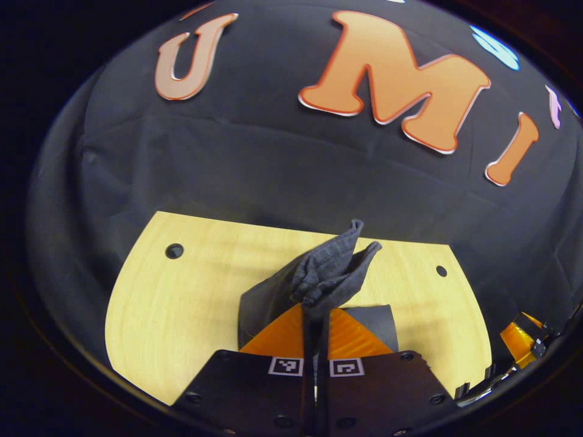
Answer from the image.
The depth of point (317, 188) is 423 millimeters.
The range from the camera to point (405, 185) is 383 millimeters.
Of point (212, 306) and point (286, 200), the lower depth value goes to point (212, 306).
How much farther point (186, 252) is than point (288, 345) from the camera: 344 millimeters.
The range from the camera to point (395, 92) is 230 millimeters.
